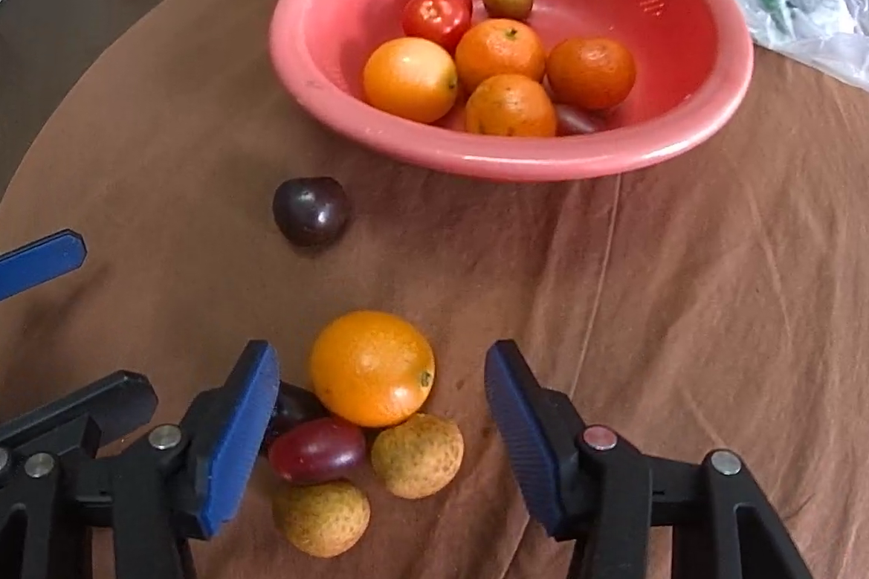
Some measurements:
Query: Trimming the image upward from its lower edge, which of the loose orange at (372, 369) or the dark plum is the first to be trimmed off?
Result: The loose orange.
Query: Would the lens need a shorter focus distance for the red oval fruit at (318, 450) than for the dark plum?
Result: Yes.
